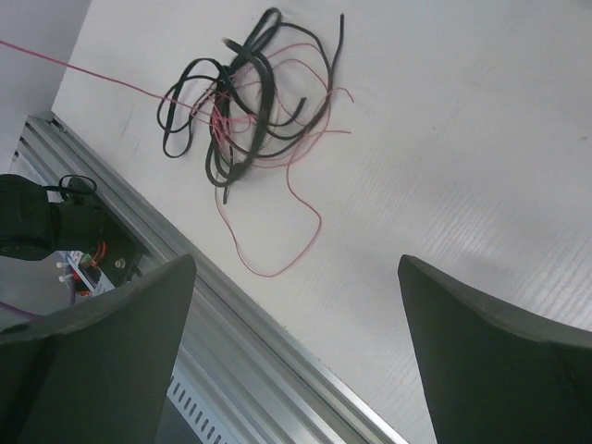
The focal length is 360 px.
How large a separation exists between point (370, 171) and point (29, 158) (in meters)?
0.63

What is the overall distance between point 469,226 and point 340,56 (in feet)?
0.64

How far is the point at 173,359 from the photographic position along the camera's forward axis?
127mm

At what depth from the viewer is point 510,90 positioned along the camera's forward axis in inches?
10.46

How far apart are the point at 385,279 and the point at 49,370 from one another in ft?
0.87

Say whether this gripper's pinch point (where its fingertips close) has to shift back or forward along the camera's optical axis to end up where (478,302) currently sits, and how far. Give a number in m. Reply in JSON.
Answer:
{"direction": "back", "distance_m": 0.055}

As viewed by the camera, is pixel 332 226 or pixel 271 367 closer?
pixel 332 226

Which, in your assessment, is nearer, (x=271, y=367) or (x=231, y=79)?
(x=271, y=367)

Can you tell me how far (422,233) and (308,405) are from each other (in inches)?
7.38

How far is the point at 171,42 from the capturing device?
1.514ft

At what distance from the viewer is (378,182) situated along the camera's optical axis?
1.021 ft

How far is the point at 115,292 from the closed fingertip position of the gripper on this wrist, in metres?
0.07

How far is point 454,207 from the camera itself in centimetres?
28.0

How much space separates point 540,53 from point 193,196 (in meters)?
0.35

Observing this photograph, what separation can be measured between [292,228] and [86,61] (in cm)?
46.9

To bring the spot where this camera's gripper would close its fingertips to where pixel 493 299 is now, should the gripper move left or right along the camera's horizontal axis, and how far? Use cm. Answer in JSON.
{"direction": "right", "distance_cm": 5.5}

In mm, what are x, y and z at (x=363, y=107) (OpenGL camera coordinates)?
(60, 107, -323)

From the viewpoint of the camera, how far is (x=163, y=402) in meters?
0.12

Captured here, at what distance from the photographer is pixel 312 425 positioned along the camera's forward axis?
1.072 ft

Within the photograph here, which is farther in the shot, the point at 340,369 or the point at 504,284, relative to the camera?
the point at 340,369

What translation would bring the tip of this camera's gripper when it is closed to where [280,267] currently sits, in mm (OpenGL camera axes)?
(-15, -23, -206)

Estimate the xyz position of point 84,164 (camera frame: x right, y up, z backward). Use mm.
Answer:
(-323, 95, -545)

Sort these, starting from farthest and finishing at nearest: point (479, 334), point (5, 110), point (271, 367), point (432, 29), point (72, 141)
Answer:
1. point (5, 110)
2. point (72, 141)
3. point (271, 367)
4. point (432, 29)
5. point (479, 334)

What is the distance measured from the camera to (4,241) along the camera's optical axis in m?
0.38

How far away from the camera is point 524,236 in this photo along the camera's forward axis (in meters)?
0.26

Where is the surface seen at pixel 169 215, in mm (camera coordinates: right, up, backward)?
(-156, 13, -440)

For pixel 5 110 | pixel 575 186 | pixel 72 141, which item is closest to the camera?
pixel 575 186
